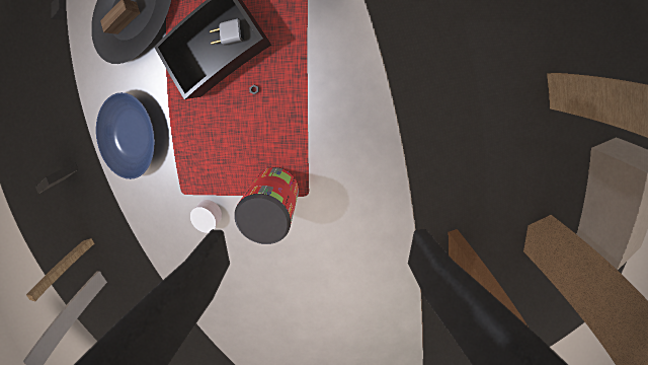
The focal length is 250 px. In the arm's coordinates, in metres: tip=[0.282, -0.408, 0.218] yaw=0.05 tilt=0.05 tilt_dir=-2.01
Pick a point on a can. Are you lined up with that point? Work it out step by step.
Can: pixel (267, 207)
Spot straight below the gripper: (323, 134)
Gap right in the image ≈ -0.065 m
Gap up in the image ≈ -0.067 m
Image right, in the arm's axes = (cos(yaw), sin(yaw)) = (cos(0.05), sin(0.05)) = (0.999, 0.050)
Image up, in the arm's axes = (-sin(yaw), cos(yaw)) = (-0.050, 0.999)
Move = gap right * image right + gap up * image up = -0.065 * (0.999, 0.050) + (-0.067) * (-0.050, 0.999) = (-0.062, -0.070) m
Goal = tip + move = (0.282, -0.408) + (-0.062, -0.070) = (0.220, -0.478) m
Length of the move = sqrt((-0.062)^2 + (-0.070)^2) = 0.094 m
Lined up (within 0.02 m)? 0.094 >= 0.02, so no
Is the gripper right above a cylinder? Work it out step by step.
Cylinder: pixel (206, 216)
Spot straight below the gripper: (323, 134)
Gap right in the image ≈ -0.198 m
Gap up in the image ≈ -0.130 m
Image right, in the arm's axes = (cos(yaw), sin(yaw)) = (cos(0.05), sin(0.05)) = (0.999, 0.050)
Image up, in the arm's axes = (-sin(yaw), cos(yaw)) = (-0.050, 0.999)
Move = gap right * image right + gap up * image up = -0.198 * (0.999, 0.050) + (-0.130) * (-0.050, 0.999) = (-0.191, -0.140) m
Goal = tip + move = (0.282, -0.408) + (-0.191, -0.140) = (0.091, -0.548) m
Length of the move = sqrt((-0.191)^2 + (-0.140)^2) = 0.237 m
Lined up (within 0.02 m)? 0.237 >= 0.02, so no
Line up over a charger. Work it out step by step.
Charger: pixel (230, 31)
Spot straight below the gripper: (323, 134)
Gap right in the image ≈ -0.133 m
Gap up in the image ≈ 0.159 m
Image right, in the arm's axes = (cos(yaw), sin(yaw)) = (cos(0.05), sin(0.05)) = (0.999, 0.050)
Image up, in the arm's axes = (-sin(yaw), cos(yaw)) = (-0.050, 0.999)
Move = gap right * image right + gap up * image up = -0.133 * (0.999, 0.050) + 0.159 * (-0.050, 0.999) = (-0.141, 0.152) m
Goal = tip + move = (0.282, -0.408) + (-0.141, 0.152) = (0.141, -0.256) m
Length of the move = sqrt((-0.141)^2 + 0.152^2) = 0.207 m
Lined up before the move (within 0.02 m)? 0.207 >= 0.02, so no
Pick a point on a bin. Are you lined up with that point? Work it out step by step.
Bin: pixel (201, 56)
Spot straight below the gripper: (323, 134)
Gap right in the image ≈ -0.189 m
Gap up in the image ≈ 0.131 m
Image right, in the arm's axes = (cos(yaw), sin(yaw)) = (cos(0.05), sin(0.05)) = (0.999, 0.050)
Image up, in the arm's axes = (-sin(yaw), cos(yaw)) = (-0.050, 0.999)
Move = gap right * image right + gap up * image up = -0.189 * (0.999, 0.050) + 0.131 * (-0.050, 0.999) = (-0.195, 0.121) m
Goal = tip + move = (0.282, -0.408) + (-0.195, 0.121) = (0.087, -0.287) m
Length of the move = sqrt((-0.195)^2 + 0.121^2) = 0.229 m
Lined up (within 0.02 m)? 0.229 >= 0.02, so no
